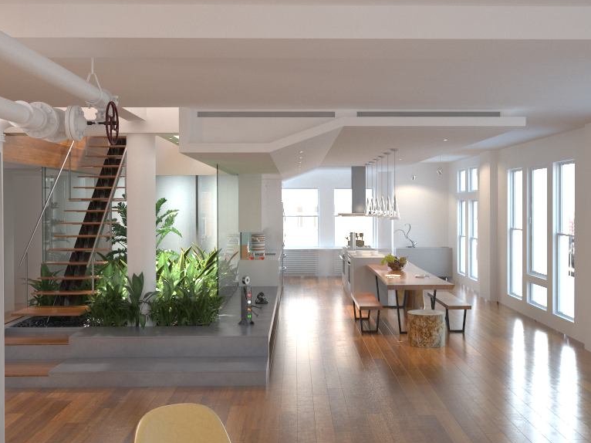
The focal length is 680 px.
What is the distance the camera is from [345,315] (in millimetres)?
10801

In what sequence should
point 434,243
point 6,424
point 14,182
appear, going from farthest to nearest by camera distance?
point 434,243
point 14,182
point 6,424

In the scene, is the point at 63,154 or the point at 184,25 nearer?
the point at 184,25

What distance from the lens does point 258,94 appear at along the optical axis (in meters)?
5.90

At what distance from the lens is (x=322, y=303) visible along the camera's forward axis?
12069mm

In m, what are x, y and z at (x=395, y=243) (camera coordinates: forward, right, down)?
(16.12, 2.36, 0.52)

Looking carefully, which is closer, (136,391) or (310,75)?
(310,75)

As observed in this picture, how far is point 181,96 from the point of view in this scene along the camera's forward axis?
6035 mm

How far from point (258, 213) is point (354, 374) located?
16.3ft

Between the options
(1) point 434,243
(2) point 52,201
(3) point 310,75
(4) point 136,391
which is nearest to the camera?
(3) point 310,75

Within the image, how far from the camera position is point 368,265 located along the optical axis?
11.7 metres

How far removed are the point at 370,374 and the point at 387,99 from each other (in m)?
2.83

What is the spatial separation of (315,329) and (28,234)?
5.88m

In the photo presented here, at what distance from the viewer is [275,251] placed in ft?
45.1

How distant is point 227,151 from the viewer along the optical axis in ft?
22.0

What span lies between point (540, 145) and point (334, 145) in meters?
3.27

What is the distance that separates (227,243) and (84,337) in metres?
2.94

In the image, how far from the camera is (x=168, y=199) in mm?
12218

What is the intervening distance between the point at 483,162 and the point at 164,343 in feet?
25.0

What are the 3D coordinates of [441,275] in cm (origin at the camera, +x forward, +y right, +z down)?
(1572, 337, 124)

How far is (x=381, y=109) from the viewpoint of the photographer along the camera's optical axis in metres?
6.81

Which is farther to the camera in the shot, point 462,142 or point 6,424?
point 462,142

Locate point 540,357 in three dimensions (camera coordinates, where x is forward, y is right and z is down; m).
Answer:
(7.76, 2.79, 1.55)
